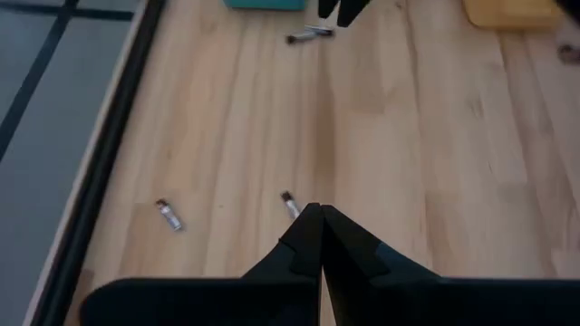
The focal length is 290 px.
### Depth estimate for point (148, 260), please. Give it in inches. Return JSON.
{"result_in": 12.6}

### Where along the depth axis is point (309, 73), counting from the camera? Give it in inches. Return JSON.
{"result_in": 16.5}

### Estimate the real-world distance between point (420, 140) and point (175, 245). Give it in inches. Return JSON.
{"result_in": 12.9}

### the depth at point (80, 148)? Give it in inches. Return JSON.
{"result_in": 49.9}

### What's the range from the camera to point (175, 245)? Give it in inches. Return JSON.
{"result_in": 12.9}

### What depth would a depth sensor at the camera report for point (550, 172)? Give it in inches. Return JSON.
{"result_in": 14.7}

